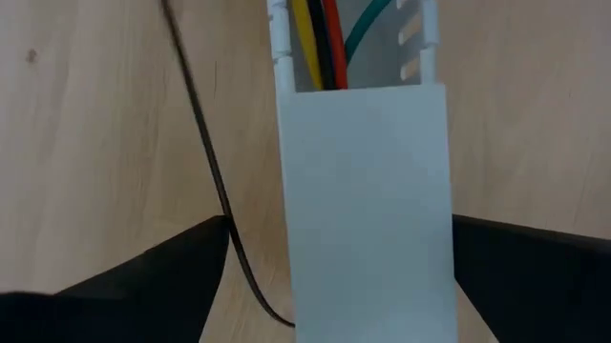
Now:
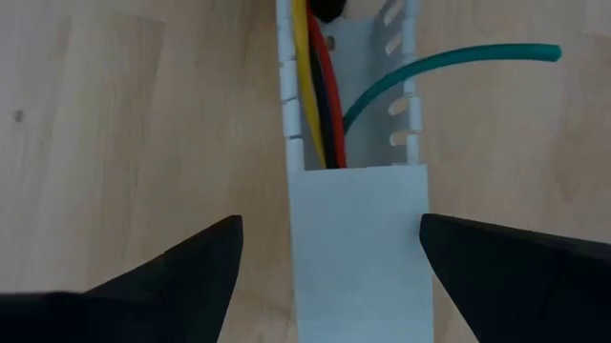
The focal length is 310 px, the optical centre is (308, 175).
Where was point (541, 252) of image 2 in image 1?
on the gripper
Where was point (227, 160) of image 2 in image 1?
[262, 113]
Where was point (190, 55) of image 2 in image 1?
out of view
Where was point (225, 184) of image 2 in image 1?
[259, 140]
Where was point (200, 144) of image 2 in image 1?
[232, 94]
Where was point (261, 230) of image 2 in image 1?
hidden
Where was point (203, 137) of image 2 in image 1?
[236, 87]
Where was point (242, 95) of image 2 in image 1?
hidden
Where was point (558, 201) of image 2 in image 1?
out of view
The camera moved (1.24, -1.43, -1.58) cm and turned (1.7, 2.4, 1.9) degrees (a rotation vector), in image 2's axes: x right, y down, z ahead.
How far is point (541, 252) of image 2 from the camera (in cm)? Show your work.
In image 1: it moves with the camera, so can't triangulate
Depth ≈ 6.2 cm
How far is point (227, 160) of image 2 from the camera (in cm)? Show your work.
In image 1: (262, 113)
Lens distortion: small
Without the rotation = (262, 113) rotated by (-1.7, -2.4, -1.9) degrees = (247, 124)
Disparity in y = 124 - 160 = -36 px
Pixels from centre = 124 - 175 = -51 px
Depth = (focal length · move down - pixels from centre · move ahead) / disparity = (310 · (-1.43) - (-51) · (-1.58)) / (-36) = (-443.3 - 80.58) / (-36) = -523.88 / (-36) = 14.6 cm
